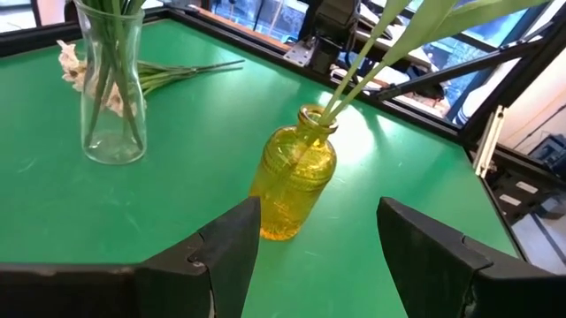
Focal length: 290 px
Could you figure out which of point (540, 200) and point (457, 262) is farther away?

point (540, 200)

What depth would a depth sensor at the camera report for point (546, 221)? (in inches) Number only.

97.5

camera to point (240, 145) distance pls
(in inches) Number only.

14.7

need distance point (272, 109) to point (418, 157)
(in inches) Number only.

11.1

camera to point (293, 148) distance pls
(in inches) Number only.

8.9

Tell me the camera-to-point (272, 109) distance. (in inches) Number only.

18.7

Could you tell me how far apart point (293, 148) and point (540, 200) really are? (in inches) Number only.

29.2

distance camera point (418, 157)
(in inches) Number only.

20.6

